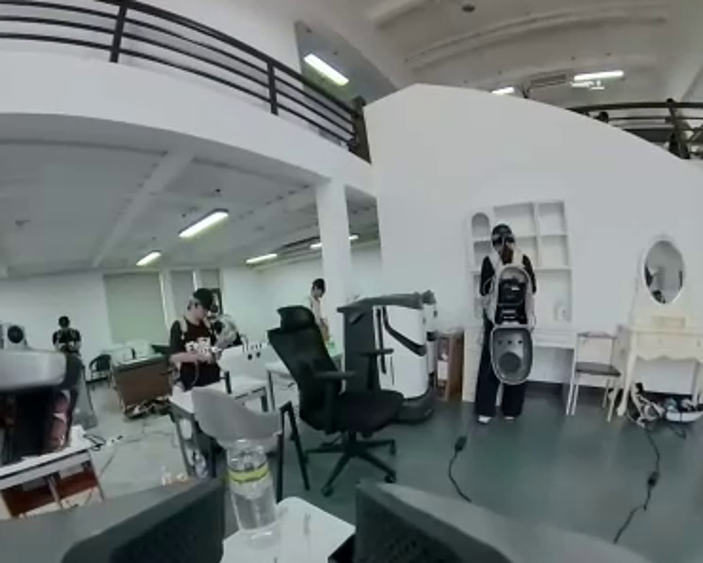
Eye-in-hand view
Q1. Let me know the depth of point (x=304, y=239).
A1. 19.5 ft

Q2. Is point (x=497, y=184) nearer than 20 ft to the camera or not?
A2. Yes

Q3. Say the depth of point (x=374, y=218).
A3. 17.2 ft

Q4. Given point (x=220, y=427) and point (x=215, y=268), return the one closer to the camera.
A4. Point (x=220, y=427)

